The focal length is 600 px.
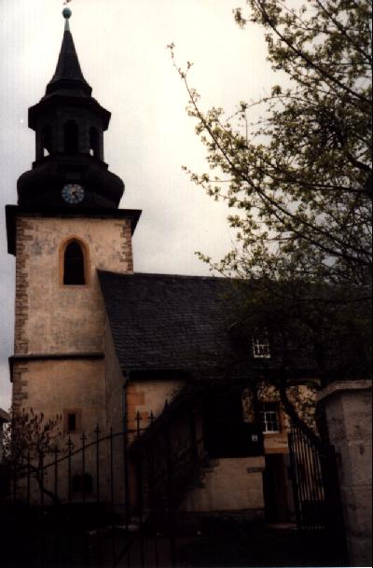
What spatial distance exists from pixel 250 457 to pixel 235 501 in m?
1.30

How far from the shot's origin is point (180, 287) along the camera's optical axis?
2516 cm

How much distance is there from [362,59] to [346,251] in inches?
89.2

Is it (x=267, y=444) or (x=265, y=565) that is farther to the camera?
(x=267, y=444)

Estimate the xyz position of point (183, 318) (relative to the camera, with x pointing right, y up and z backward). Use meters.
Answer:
(-0.12, -1.31, -22.58)

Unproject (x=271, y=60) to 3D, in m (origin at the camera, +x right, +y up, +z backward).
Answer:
(1.09, 2.86, -7.61)

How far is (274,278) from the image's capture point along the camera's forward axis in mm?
9430

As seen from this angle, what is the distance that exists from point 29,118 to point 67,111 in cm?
222

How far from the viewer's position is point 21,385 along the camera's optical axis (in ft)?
71.4

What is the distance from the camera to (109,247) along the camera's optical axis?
2520cm

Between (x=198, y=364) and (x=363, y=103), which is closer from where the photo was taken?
(x=363, y=103)

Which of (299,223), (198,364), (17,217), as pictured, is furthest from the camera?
(17,217)

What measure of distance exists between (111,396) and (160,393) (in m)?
3.01

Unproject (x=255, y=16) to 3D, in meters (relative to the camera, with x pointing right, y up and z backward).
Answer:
(0.84, 3.25, -7.23)

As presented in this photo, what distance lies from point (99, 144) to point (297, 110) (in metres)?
19.6

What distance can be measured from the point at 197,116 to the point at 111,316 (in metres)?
15.2

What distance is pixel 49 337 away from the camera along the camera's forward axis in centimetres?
2286

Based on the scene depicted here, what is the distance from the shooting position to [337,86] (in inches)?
290

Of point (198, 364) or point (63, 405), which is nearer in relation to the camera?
point (198, 364)

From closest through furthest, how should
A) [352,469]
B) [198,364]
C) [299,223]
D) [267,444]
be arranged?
[352,469]
[299,223]
[198,364]
[267,444]

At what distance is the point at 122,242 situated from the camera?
25453 mm

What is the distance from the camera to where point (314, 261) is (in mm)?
8703

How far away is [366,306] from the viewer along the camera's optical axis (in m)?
7.08
